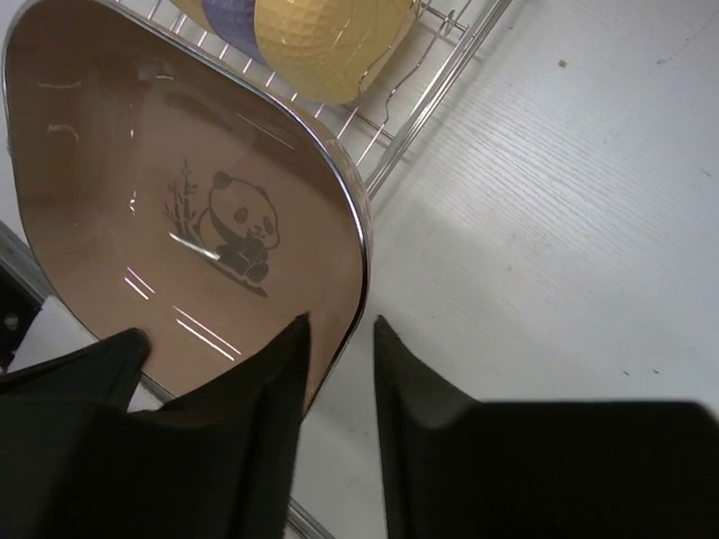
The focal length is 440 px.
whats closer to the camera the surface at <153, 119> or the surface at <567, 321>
surface at <153, 119>
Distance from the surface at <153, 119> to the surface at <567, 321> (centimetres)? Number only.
34.6
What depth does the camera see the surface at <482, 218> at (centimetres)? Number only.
39.2
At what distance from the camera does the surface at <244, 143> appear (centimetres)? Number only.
15.0
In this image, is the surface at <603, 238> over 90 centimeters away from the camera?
no
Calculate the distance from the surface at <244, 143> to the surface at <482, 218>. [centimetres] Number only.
28.4
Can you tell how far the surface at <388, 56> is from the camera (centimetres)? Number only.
36.1
